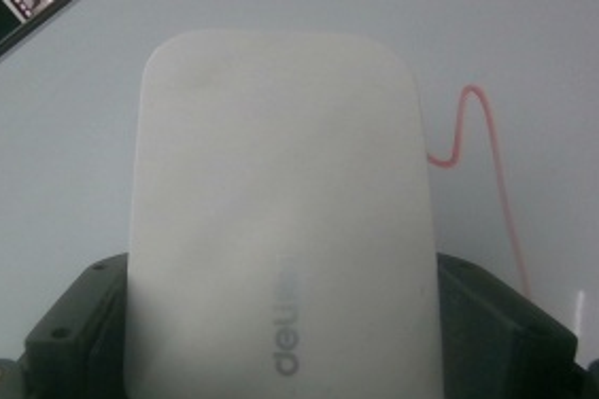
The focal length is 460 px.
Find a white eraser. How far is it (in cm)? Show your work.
Location: (281, 361)
Edges: (128, 270), (434, 270)
Apparent span = 434 - 128 = 306 px
Actual span: about 5.9 cm
Distance = focal length * actual span / apparent span = 460 * 5.9 / 306 = 8.9 cm
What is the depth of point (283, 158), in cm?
9.3
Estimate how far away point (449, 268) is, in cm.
8.9
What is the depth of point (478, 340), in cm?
7.7
